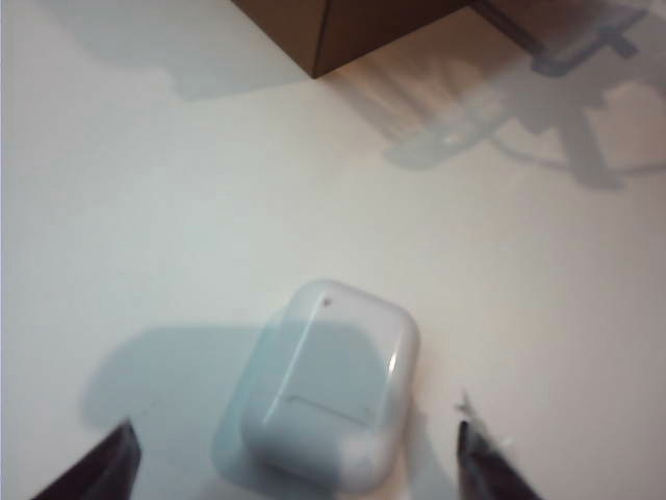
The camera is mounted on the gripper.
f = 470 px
Prompt: Along the viewing direction, how far away is point column 293, row 276? Answer in centimeters. Answer in a sentence.
Response: Point column 293, row 276 sits 16.5 centimetres from the camera.

Prompt: Distance from point column 127, row 355 to point column 79, row 163? Answer in centimeters. Answer in a sentence.
Response: The Euclidean distance from point column 79, row 163 to point column 127, row 355 measures 7.5 centimetres.

Prompt: Where along the depth axis is point column 79, row 163, counting from the camera? Answer in centimeters. Answer in a sentence.
Response: The camera depth at point column 79, row 163 is 17.0 centimetres.

Prompt: How much further from the camera does point column 261, row 202 appear to be than point column 83, row 373? Answer in centimeters. Answer in a sentence.
Response: Compared with point column 83, row 373, point column 261, row 202 is farther from the lens by 4.1 centimetres.

Prompt: How far does the camera sit from point column 55, row 179? Answer in centimeters. Answer in a sentence.
Response: Point column 55, row 179 sits 16.4 centimetres from the camera.

Prompt: how far apart point column 293, row 276 and point column 261, row 202
Answer in centimeters. Answer in a sentence.
Response: A string stretched from point column 293, row 276 to point column 261, row 202 would measure 3.3 centimetres.

